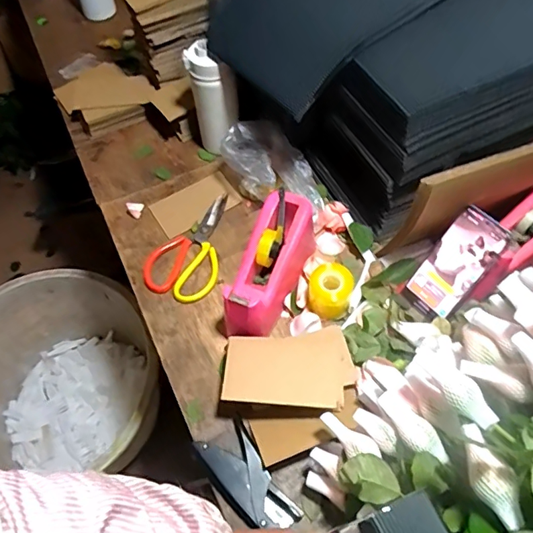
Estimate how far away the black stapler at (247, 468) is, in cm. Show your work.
Edges: (234, 421), (299, 519)
Physical span across the view ≈ 13.9 cm
Span in the image = √((299 - 234)² + (519 - 421)²) = 118 px
Focal length ≈ 480 px
Depth = focal length · physical span / span in the image = 480 · 13.9 / 118 = 56.5 cm
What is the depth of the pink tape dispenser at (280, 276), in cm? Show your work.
Edges: (302, 196), (236, 336)
Physical span across the view ≈ 21.6 cm
Span in the image = √((302 - 236)² + (336 - 196)²) = 155 px
Depth = focal length · physical span / span in the image = 480 · 21.6 / 155 = 66.9 cm
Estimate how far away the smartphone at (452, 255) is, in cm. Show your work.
Edges: (494, 219), (421, 311)
Physical span across the view ≈ 15.8 cm
Span in the image = √((494 - 421)² + (311 - 219)²) = 117 px
Depth = focal length · physical span / span in the image = 480 · 15.8 / 117 = 64.8 cm
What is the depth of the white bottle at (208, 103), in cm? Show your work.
Edges: (193, 42), (220, 154)
Physical span across the view ≈ 18.8 cm
Span in the image = √((220 - 193)² + (154 - 42)²) = 115 px
Depth = focal length · physical span / span in the image = 480 · 18.8 / 115 = 78.5 cm
